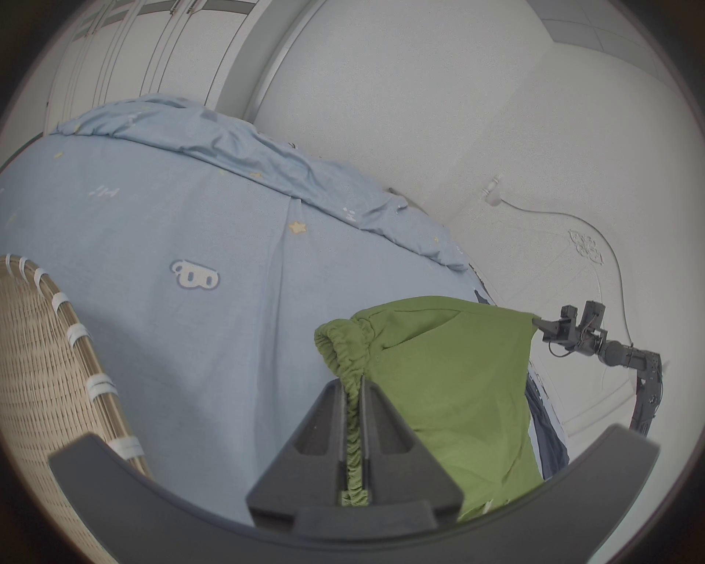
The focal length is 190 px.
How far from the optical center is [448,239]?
0.750 meters

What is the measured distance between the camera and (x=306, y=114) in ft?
3.222

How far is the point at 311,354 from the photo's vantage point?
17.6 centimetres

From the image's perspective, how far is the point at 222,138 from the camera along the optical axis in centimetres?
31.0

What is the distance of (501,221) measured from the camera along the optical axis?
36.44 inches

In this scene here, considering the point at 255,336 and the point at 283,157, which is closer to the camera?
the point at 255,336

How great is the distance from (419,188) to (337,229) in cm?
146.1

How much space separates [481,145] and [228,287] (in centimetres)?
188.2

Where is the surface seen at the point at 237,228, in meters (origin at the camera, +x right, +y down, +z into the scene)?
(-0.156, -0.073, 0.230)

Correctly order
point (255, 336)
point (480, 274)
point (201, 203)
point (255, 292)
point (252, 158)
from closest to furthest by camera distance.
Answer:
point (255, 336), point (255, 292), point (201, 203), point (252, 158), point (480, 274)

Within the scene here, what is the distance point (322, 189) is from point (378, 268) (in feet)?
0.773

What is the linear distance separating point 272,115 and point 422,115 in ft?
3.445

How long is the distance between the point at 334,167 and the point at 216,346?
0.598 metres

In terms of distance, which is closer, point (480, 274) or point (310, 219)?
point (310, 219)

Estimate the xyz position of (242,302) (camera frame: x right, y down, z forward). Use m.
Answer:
(-0.107, 0.019, 0.170)

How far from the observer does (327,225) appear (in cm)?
38.0

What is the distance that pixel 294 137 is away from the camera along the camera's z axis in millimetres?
1075

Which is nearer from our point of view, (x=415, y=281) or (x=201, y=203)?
(x=201, y=203)

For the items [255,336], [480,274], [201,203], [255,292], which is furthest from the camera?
[480,274]

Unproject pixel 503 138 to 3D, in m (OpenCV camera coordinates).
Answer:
(1.128, -1.076, 0.969)

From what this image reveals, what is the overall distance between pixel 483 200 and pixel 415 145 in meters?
0.663

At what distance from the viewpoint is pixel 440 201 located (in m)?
1.458

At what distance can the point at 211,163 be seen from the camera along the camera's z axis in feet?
0.975
